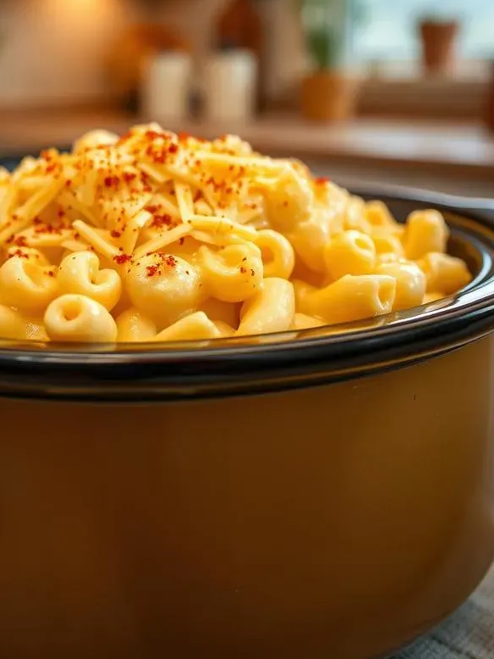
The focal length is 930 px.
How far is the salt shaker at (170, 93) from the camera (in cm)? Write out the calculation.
Edges: (170, 51), (163, 125)
Physical size ≈ 22.1 cm
Size in pixels = √((170 − 163)² + (125 − 51)²) = 74 px
Distance from the camera = focal length × physical size ÷ size in pixels = 930 × 22.1 ÷ 74 = 277.7 cm
